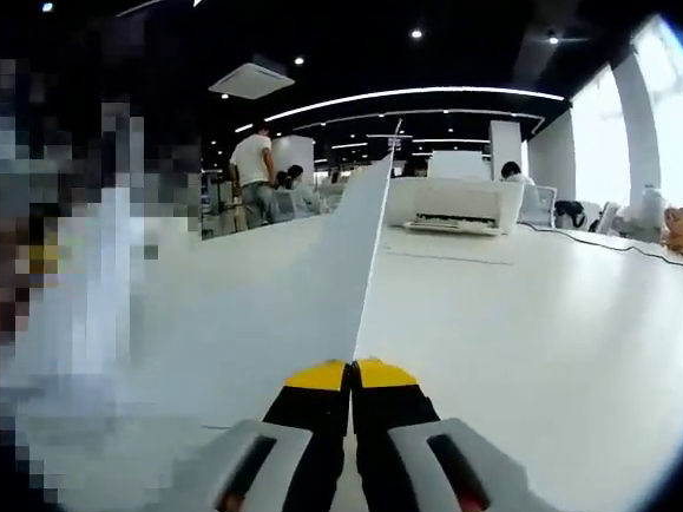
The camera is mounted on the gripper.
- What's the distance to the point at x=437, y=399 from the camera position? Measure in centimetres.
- 11.8 centimetres.
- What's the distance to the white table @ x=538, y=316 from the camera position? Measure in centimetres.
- 18.0 centimetres.
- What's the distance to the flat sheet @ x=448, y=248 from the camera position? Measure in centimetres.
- 46.0 centimetres.
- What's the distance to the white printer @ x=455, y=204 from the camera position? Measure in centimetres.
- 64.9 centimetres.
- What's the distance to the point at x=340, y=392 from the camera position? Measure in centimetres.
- 8.3 centimetres.
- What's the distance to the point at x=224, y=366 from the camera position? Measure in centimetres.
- 15.2 centimetres.
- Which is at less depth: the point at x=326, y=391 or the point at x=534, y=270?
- The point at x=326, y=391.
